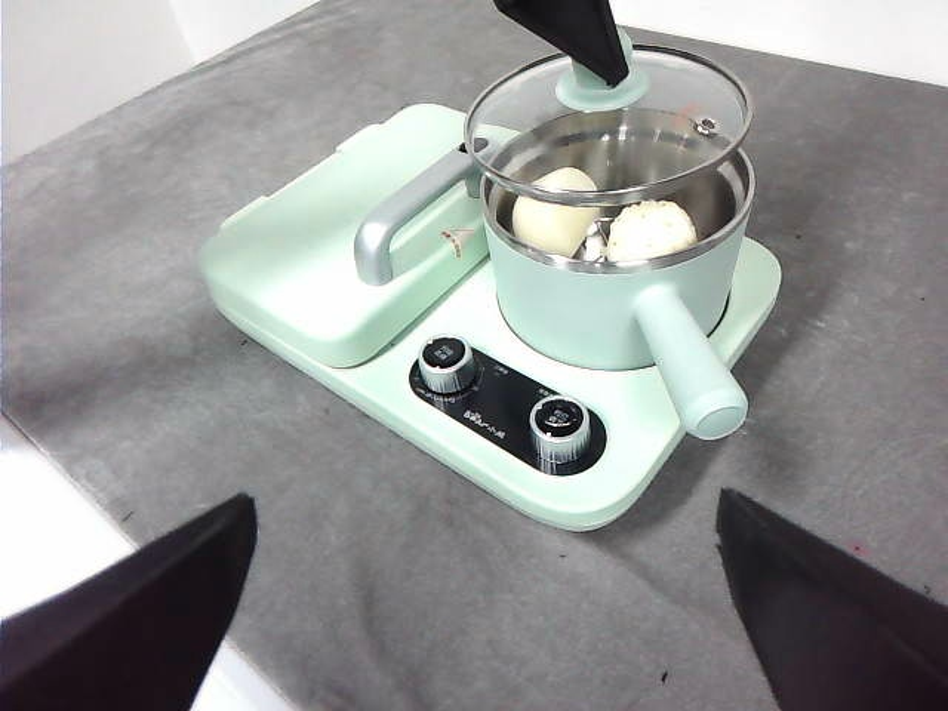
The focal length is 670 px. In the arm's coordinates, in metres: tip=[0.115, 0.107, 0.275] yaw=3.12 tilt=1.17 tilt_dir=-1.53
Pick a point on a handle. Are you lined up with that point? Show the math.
Handle: pixel (695, 369)
Spot straight below the gripper: below the picture
Error right in the picture ≈ 0.079 m
Error up in the picture ≈ 0.154 m
Picture right, in the arm's axes = (cos(yaw), sin(yaw)) = (cos(3.12), sin(3.12)) = (-1.000, 0.022)
Picture up, in the arm's axes = (-sin(yaw), cos(yaw)) = (-0.022, -1.000)
Move = error right × picture right + error up × picture up = 0.079 × (-1.000, 0.022) + 0.154 × (-0.022, -1.000) = (-0.082, -0.152) m
Target = tip + move = (0.115, 0.107) + (-0.082, -0.152) = (0.033, -0.045) m
Length of the move = √((-0.082)² + (-0.152)²) = 0.173 m
Lined up (within 0.02 m)? 0.173 ≥ 0.02, so no
